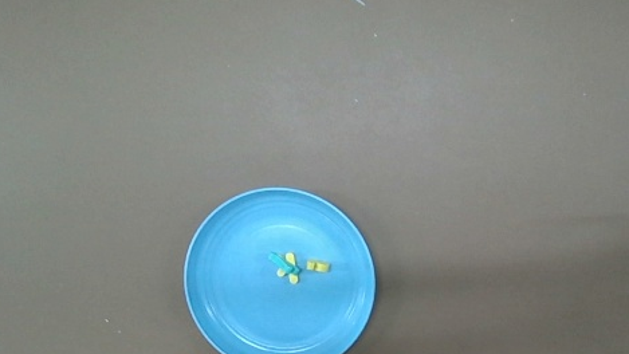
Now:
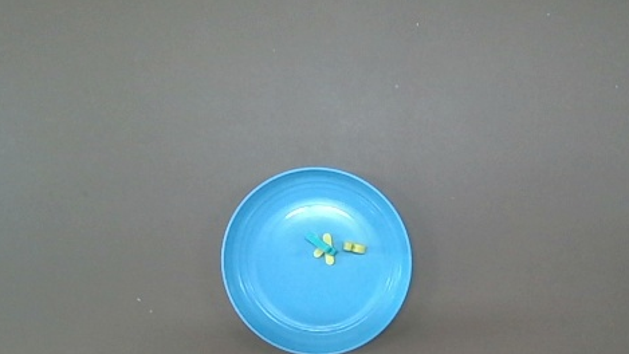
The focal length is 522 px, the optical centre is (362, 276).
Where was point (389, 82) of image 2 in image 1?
[348, 96]
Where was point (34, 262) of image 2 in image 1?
[1, 286]
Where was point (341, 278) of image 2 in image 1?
[306, 296]
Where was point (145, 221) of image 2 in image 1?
[108, 244]
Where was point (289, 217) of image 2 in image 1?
[251, 237]
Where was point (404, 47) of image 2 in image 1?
[362, 59]
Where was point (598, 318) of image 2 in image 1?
[568, 330]
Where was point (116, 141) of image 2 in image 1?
[74, 164]
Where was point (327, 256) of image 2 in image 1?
[291, 275]
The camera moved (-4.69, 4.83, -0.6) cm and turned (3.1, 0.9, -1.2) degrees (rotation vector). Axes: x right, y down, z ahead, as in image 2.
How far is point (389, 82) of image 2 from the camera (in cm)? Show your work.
Match in image 1: (348, 96)
Lens distortion: small
Corrected for the turn = (348, 96) rotated by (-3.1, -0.9, 1.2) degrees = (344, 127)
Disparity in x = 344 - 389 = -45 px
Pixels from centre = 344 - 362 = -18 px
Depth = (focal length × move right - pixels from centre × move ahead) / disparity = (522 × (-4.69) - (-18) × (-0.6)) / (-45) = (-2448.18 - 10.8) / (-45) = -2458.98 / (-45) = 54.6 cm
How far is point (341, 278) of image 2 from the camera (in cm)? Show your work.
Match in image 1: (306, 296)
Lens distortion: small
Corrected for the turn = (306, 296) rotated by (-3.1, -0.9, 1.2) degrees = (297, 323)
Disparity in y = 323 - 278 = 45 px
Pixels from centre = 323 - 276 = 47 px
Depth = (focal length × move down - pixels from centre × move ahead) / disparity = (522 × 4.83 - 47 × (-0.6)) / 45 = (2521.26 - (-28.2)) / 45 = 2549.46 / 45 = 56.7 cm
